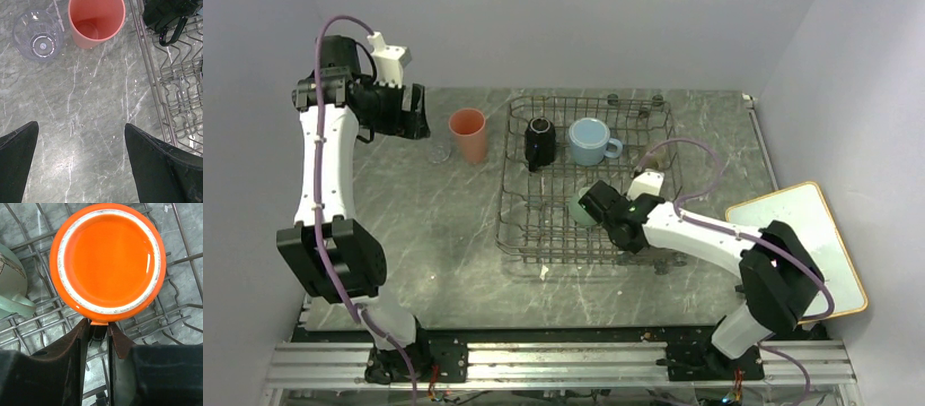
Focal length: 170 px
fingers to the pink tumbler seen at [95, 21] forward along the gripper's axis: 0.28 m.
